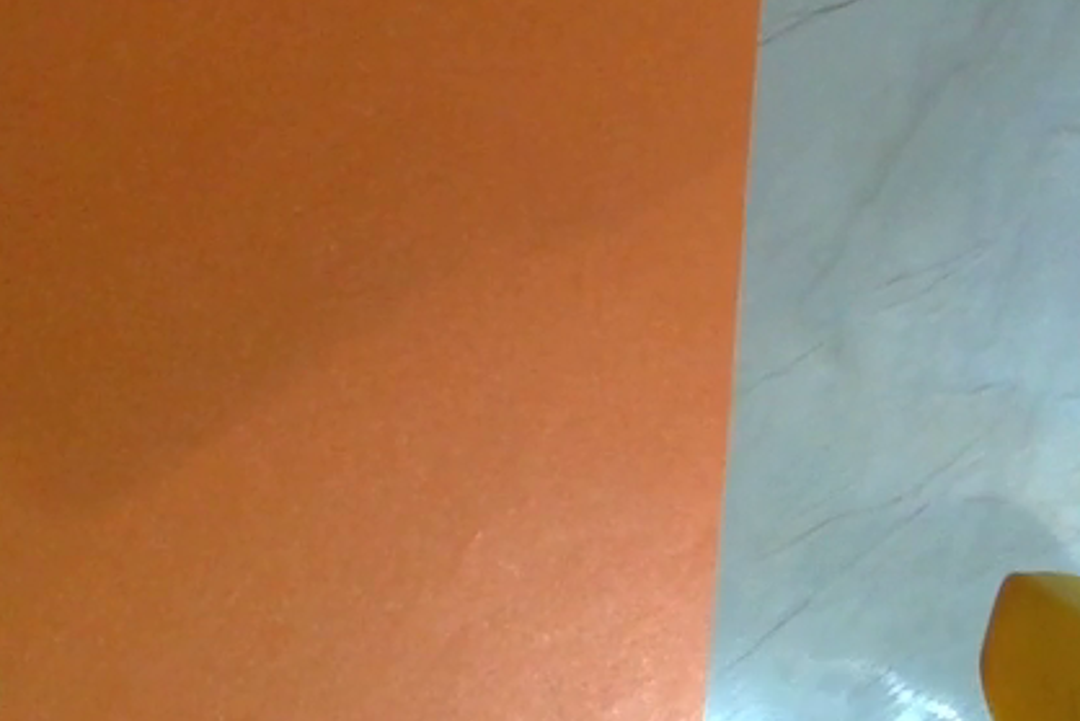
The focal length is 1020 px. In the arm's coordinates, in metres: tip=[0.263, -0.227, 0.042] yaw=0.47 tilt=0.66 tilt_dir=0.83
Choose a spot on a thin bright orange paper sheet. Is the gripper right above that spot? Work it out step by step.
Thin bright orange paper sheet: pixel (238, 290)
Going straight down, the gripper lands at: (337, 524)
Error right in the picture ~ -0.010 m
Error up in the picture ~ 0.029 m
Picture right, in the arm's axes = (cos(yaw), sin(yaw)) = (cos(0.47), sin(0.47)) = (0.892, 0.453)
Picture up, in the arm's axes = (-sin(yaw), cos(yaw)) = (-0.453, 0.892)
Move = error right * picture right + error up * picture up = -0.010 * (0.892, 0.453) + 0.029 * (-0.453, 0.892) = (-0.022, 0.021) m
New position = tip + move = (0.263, -0.227) + (-0.022, 0.021) = (0.241, -0.206) m
Length of the move = sqrt((-0.022)**2 + 0.021**2) = 0.030 m
Lined up (within 0.02 m)? 0.030 >= 0.02, so no
